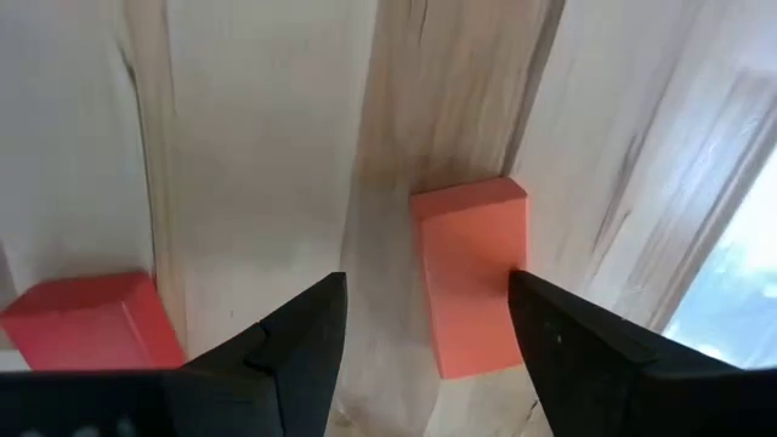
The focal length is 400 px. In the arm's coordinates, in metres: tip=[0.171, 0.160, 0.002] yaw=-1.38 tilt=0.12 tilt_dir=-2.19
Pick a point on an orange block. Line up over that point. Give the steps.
Orange block: pixel (470, 216)
Spot straight below the gripper: (434, 286)
Error right in the image ≈ 0.008 m
Error up in the image ≈ 0.021 m
Image right, in the arm's axes = (cos(yaw), sin(yaw)) = (cos(-1.38), sin(-1.38)) = (0.190, -0.982)
Image up, in the arm's axes = (-sin(yaw), cos(yaw)) = (0.982, 0.190)
Move = error right × image right + error up × image up = 0.008 × (0.190, -0.982) + 0.021 × (0.982, 0.190) = (0.022, -0.004) m
New position = tip + move = (0.171, 0.160) + (0.022, -0.004) = (0.193, 0.156) m
Distance to move = √(0.022² + (-0.004)²) = 0.022 m
Lined up before moving (within 0.02 m)? 0.022 ≥ 0.02, so no
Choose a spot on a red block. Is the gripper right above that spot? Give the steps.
Red block: pixel (85, 323)
Spot straight below the gripper: (434, 286)
Error right in the image ≈ -0.094 m
Error up in the image ≈ -0.005 m
Image right, in the arm's axes = (cos(yaw), sin(yaw)) = (cos(-1.38), sin(-1.38)) = (0.190, -0.982)
Image up, in the arm's axes = (-sin(yaw), cos(yaw)) = (0.982, 0.190)
Move = error right × image right + error up × image up = -0.094 × (0.190, -0.982) + (-0.005) × (0.982, 0.190) = (-0.023, 0.091) m
New position = tip + move = (0.171, 0.160) + (-0.023, 0.091) = (0.148, 0.251) m
Distance to move = √((-0.023)² + 0.091²) = 0.094 m
Lined up (within 0.02 m)? 0.094 ≥ 0.02, so no
